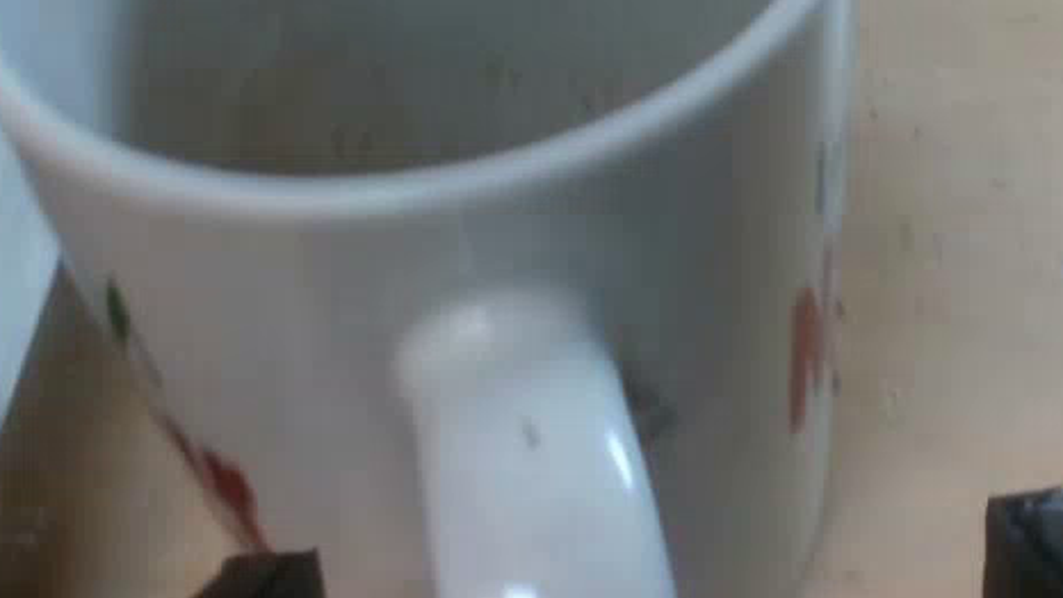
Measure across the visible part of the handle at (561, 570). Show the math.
Real size ≈ 1.6 cm
Edge pixels: (437, 593), (664, 552)
Apparent size = sqrt((664 - 437)^2 + (593 - 552)^2) = 231 px
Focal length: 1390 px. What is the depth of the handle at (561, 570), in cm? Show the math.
Depth = focal length * real size / apparent size = 1390 * 1.6 / 231 = 9.6 cm
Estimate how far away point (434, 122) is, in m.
0.18
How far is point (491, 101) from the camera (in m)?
0.18
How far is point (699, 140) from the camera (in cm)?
10.8
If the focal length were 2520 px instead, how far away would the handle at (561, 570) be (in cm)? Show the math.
Depth = focal length * real size / apparent size = 2520 * 1.6 / 231 = 17.5 cm
